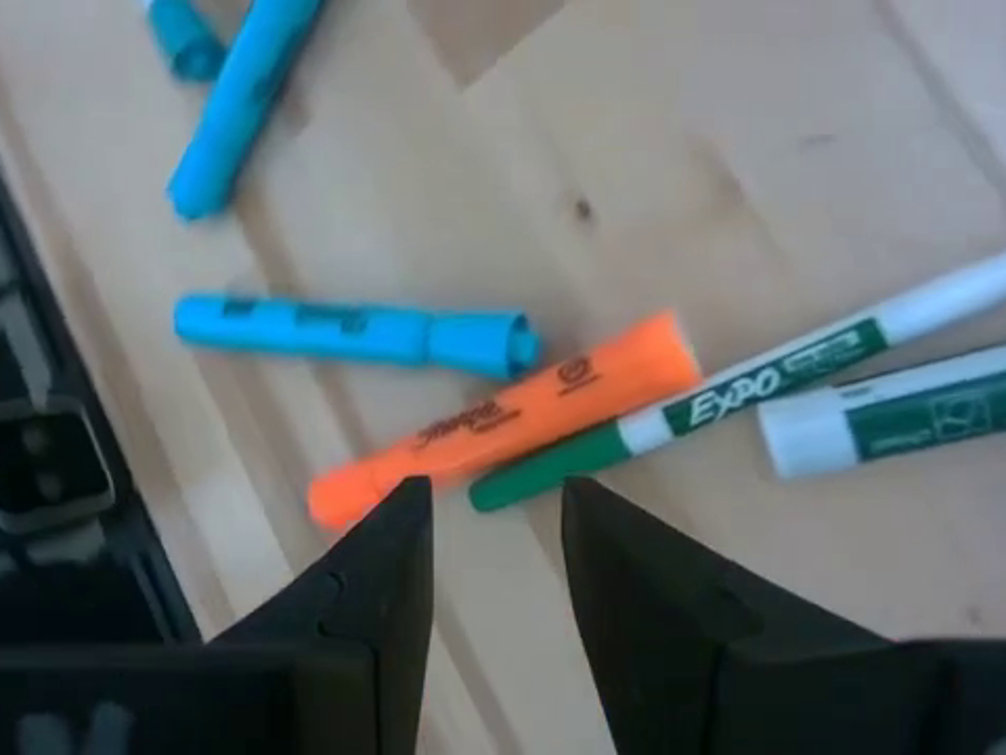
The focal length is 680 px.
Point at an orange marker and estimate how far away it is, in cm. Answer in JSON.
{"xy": [642, 368], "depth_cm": 16.0}
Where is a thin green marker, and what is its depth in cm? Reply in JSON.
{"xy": [971, 290], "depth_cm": 13.7}
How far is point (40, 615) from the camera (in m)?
0.246
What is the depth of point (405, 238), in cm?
20.3
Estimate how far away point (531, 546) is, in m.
0.191
